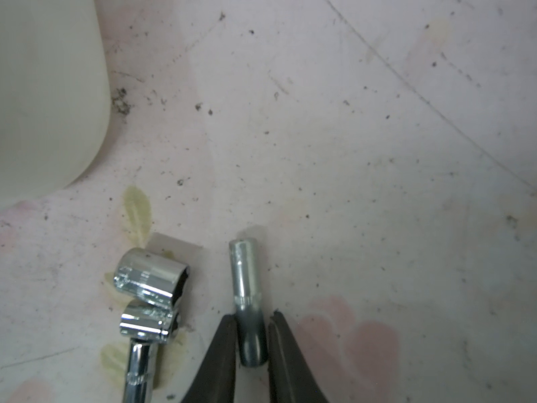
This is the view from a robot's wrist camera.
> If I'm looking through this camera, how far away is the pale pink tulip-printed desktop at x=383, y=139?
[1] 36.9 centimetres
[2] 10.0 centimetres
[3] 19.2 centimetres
[2]
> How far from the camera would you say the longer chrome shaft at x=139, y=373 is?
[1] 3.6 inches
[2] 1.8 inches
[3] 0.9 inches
[1]
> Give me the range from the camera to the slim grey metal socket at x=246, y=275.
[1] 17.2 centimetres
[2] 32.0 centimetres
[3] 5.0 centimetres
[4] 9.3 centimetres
[4]
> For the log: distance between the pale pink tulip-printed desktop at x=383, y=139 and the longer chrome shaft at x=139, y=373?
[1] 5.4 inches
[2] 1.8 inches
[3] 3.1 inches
[1]
